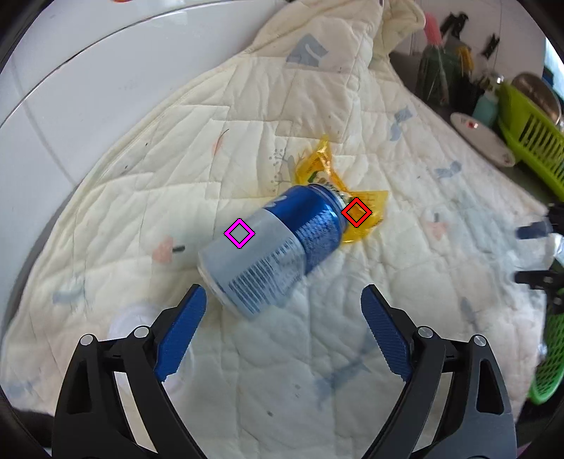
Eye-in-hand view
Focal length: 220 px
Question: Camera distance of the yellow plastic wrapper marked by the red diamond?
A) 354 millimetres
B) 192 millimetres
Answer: B

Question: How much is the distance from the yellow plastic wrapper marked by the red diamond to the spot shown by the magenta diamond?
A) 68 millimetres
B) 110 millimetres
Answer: B

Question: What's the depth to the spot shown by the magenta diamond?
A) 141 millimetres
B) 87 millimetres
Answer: A

